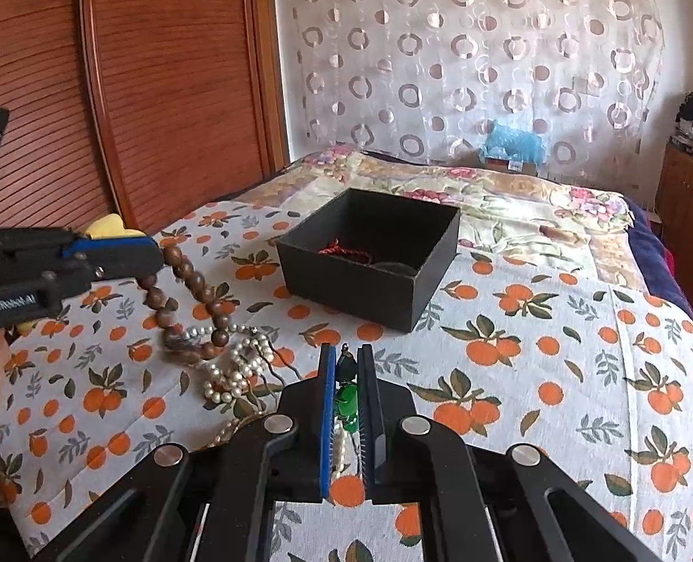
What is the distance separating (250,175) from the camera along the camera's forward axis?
4.487ft

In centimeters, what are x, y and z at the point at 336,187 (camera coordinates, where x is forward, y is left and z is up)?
(130.3, 3.9, 35.1)

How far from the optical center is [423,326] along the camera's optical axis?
28.7 cm

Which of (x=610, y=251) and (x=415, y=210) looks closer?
(x=415, y=210)

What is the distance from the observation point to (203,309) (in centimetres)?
32.3

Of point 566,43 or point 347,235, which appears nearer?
point 347,235

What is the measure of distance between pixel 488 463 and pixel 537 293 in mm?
278

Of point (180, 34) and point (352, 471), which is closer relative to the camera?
point (352, 471)

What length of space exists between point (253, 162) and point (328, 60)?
44.02 inches

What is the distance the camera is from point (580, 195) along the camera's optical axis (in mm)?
1141

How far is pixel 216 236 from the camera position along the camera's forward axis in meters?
0.442

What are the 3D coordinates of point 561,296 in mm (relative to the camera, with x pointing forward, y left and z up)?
(296, -207, -16)

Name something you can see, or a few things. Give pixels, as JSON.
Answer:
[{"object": "box", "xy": [371, 261]}, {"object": "beads", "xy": [188, 295]}]

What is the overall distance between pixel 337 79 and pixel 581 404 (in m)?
2.279

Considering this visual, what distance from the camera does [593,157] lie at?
1.573 m

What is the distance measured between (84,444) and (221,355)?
14.5 cm

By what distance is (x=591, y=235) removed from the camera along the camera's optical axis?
930mm

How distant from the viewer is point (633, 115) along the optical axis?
1318mm
